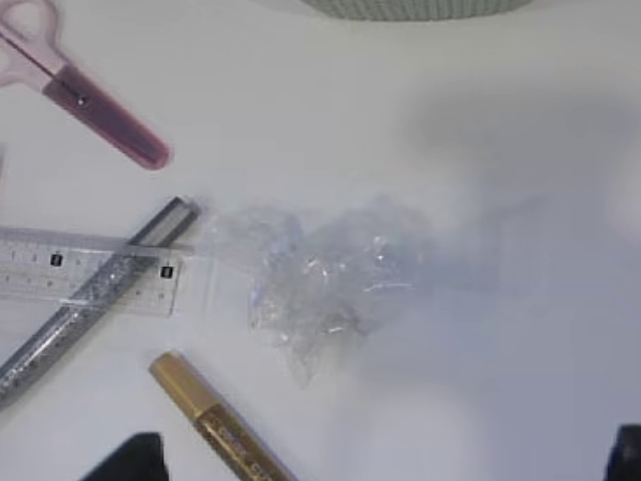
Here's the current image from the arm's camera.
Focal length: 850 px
If the scissors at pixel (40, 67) were slid straight up to the top edge of the photo, would it still be in the left half?
=> yes
If the gripper must move toward the scissors, should it shift right or left in this view?
=> left
